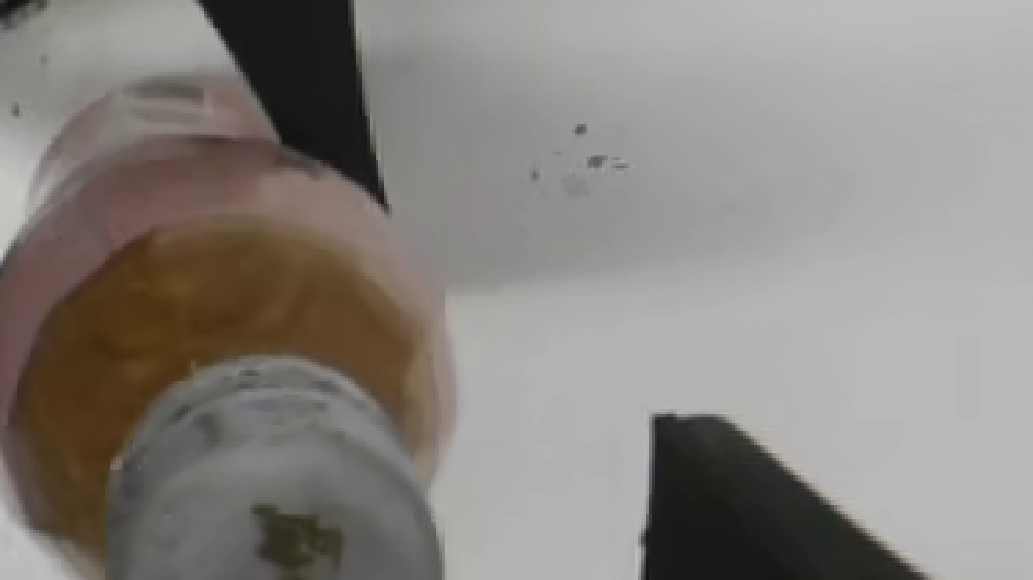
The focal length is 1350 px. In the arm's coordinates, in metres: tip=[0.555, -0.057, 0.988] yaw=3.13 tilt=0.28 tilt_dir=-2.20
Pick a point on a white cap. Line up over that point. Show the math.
White cap: at (274, 573)
Going straight down, the gripper lands at: (320, 525)
Error right in the image ~ -0.004 m
Error up in the image ~ -0.004 m
Image right, in the arm's axes = (cos(yaw), sin(yaw)) = (cos(3.13), sin(3.13)) = (-1.000, 0.012)
Image up, in the arm's axes = (-sin(yaw), cos(yaw)) = (-0.012, -1.000)
Move = error right * image right + error up * image up = -0.004 * (-1.000, 0.012) + (-0.004) * (-0.012, -1.000) = (0.004, 0.004) m
Goal = tip + move = (0.555, -0.057) + (0.004, 0.004) = (0.559, -0.053) m
Distance to move = sqrt(0.004**2 + 0.004**2) = 0.006 m
Lined up before moving (within 0.02 m)? 0.006 < 0.02, so yes
